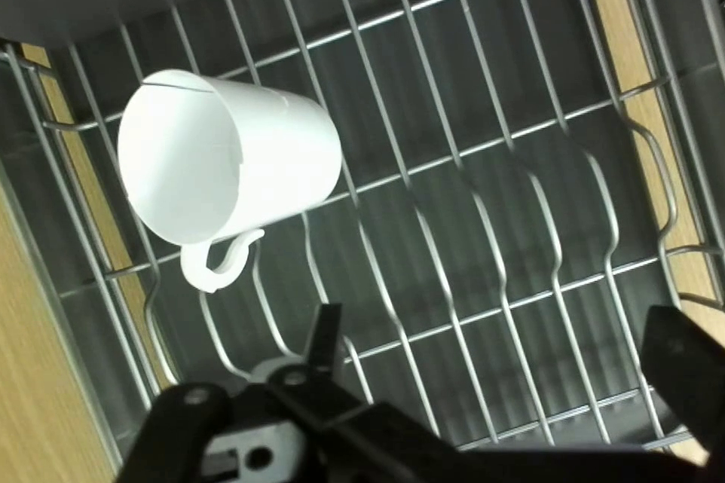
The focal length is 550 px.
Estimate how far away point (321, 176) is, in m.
0.283
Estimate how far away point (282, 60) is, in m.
0.314
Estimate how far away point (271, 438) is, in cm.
11.3
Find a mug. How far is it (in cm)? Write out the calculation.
Position in the image: (271, 140)
Endpoints: (148, 76), (278, 220)
Span in the image = sqrt((278 - 148)^2 + (220 - 76)^2) = 194 px
True span: about 8.1 cm
Distance from the camera = focal length * true span / span in the image = 550 * 8.1 / 194 = 23.0 cm
